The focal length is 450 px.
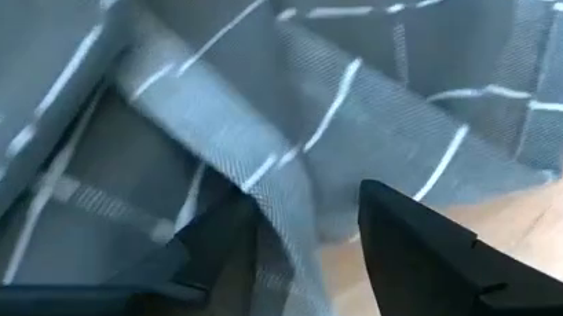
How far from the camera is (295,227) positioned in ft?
0.335

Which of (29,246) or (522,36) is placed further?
(522,36)

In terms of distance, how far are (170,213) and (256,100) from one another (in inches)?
1.31

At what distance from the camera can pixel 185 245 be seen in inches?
2.83

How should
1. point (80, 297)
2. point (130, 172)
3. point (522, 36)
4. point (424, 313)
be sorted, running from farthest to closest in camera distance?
point (522, 36) → point (130, 172) → point (424, 313) → point (80, 297)

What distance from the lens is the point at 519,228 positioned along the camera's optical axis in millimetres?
144

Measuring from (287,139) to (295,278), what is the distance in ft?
0.106

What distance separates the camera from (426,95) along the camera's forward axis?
0.127 meters

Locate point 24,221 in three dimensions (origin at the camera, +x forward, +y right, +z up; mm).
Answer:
(90, -53, -13)

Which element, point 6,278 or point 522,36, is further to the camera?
point 522,36

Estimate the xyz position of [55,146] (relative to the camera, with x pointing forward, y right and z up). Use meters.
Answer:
(0.095, -0.050, 0.003)

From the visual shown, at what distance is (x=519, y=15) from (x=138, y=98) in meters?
0.105

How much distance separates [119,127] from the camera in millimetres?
101

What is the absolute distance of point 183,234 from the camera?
0.250 feet

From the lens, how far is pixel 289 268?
0.105 m

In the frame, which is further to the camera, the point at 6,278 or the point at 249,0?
the point at 249,0

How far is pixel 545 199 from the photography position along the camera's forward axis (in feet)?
0.472

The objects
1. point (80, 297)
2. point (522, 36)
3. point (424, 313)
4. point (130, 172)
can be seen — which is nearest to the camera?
point (80, 297)

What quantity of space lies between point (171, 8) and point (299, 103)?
41 millimetres

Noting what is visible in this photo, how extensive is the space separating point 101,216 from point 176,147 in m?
0.023

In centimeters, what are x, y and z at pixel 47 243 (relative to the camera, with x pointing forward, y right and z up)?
(9.0, -4.9, -1.8)

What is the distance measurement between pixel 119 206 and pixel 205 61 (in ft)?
0.131

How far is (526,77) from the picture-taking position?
130mm
